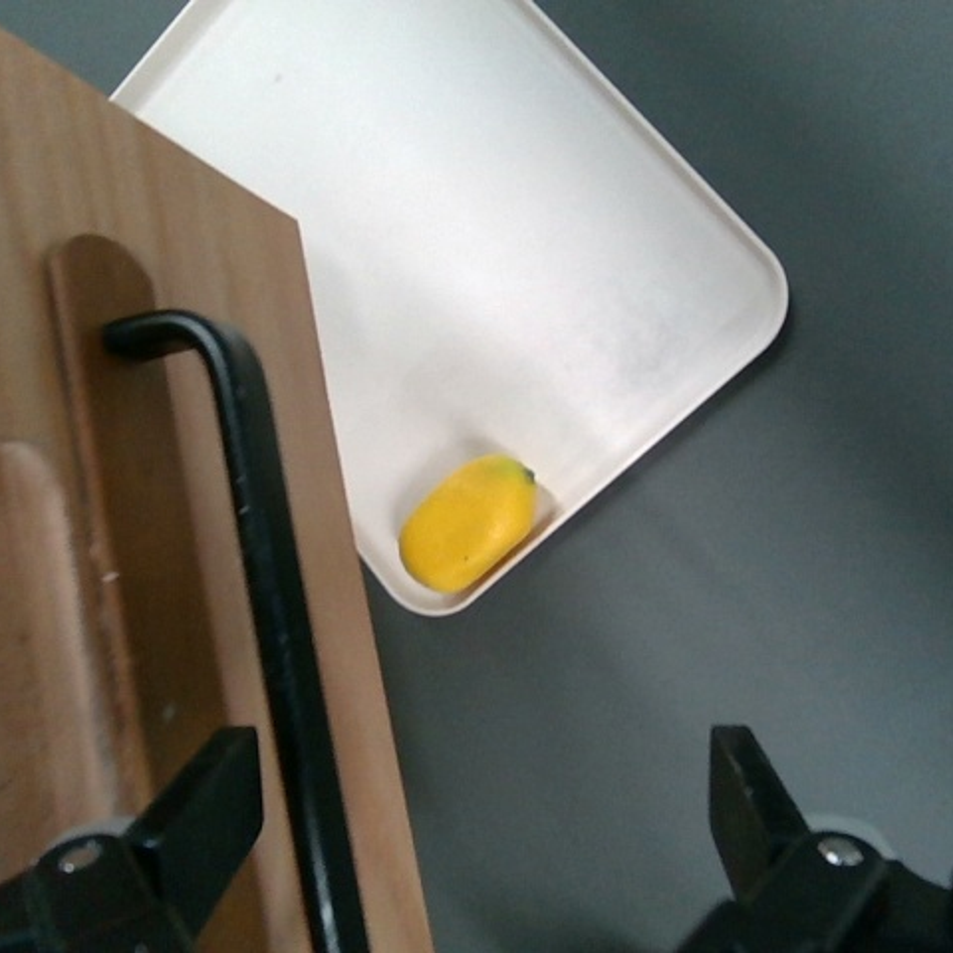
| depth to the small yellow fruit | 14.9 inches |
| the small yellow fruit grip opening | 2.1 inches |
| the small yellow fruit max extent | 3.2 inches |
